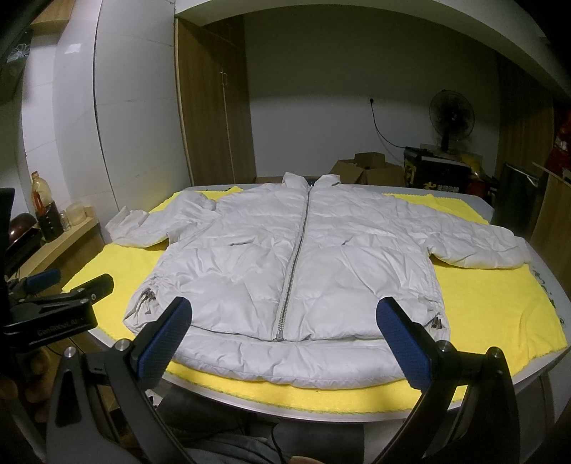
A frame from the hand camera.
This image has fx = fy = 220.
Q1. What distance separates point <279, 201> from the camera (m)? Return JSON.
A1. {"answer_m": 0.643}

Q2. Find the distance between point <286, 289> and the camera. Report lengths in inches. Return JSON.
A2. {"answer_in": 12.8}

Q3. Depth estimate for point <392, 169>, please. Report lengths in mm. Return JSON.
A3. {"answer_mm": 1482}

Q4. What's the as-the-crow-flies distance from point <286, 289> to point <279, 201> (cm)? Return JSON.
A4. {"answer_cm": 36.6}

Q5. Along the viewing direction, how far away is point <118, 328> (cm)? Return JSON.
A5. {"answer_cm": 28.2}

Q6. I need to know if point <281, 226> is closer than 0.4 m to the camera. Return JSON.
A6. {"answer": false}

